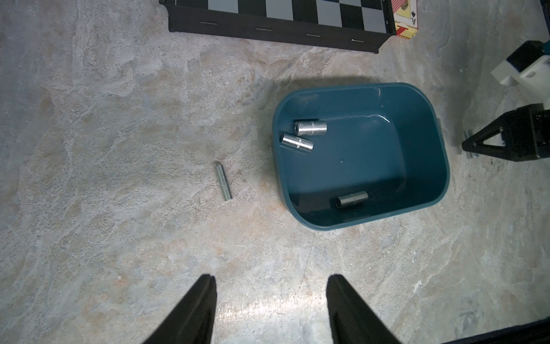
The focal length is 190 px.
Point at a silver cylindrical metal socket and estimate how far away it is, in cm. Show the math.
Position in the image: (306, 128)
Opposite edges: (294, 128), (326, 128)
Apparent size = 326 - 294 = 32 px
Actual size: about 5.1 cm
Depth = focal length * actual size / apparent size = 190 * 5.1 / 32 = 30.3 cm
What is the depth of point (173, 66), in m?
0.277
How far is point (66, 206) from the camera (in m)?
0.228
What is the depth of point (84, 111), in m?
0.246
